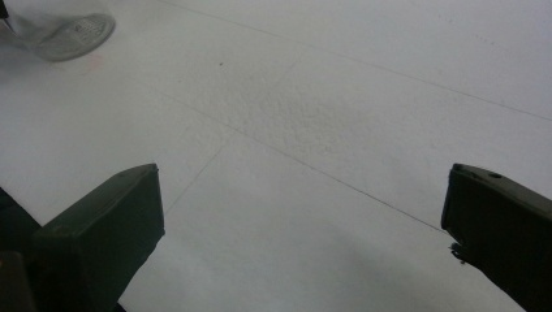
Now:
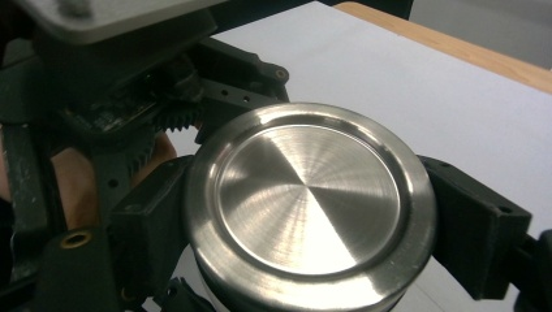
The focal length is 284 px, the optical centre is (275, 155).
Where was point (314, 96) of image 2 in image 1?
out of view
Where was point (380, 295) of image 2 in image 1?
out of view
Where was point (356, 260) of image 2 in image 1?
out of view
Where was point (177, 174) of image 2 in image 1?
on the gripper
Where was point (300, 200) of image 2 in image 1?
out of view
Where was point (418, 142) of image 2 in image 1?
out of view
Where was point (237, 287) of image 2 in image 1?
out of view
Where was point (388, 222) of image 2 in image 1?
out of view
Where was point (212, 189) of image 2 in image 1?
out of view
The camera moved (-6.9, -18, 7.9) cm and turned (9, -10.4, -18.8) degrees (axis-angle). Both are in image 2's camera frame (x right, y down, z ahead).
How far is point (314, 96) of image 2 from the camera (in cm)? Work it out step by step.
Same point in image 1: out of view, so can't triangulate
Estimated depth ≈ 34.8 cm
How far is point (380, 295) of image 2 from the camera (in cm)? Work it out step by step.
Same point in image 1: out of view, so can't triangulate
Estimated depth ≈ 5.8 cm
